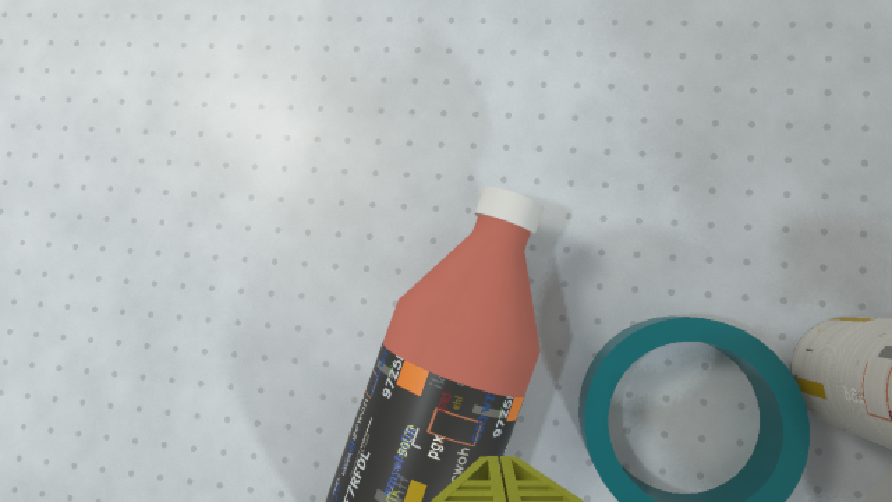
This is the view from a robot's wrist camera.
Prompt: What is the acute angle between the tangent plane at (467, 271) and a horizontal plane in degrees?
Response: 33

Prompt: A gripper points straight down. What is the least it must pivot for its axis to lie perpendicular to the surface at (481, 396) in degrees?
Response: 29

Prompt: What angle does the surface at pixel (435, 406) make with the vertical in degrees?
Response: 89

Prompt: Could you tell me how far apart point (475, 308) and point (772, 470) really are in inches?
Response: 6.0

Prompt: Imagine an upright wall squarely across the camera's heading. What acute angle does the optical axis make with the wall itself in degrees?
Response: 9

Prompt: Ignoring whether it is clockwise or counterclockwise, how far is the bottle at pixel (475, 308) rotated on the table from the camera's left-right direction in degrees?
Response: 70

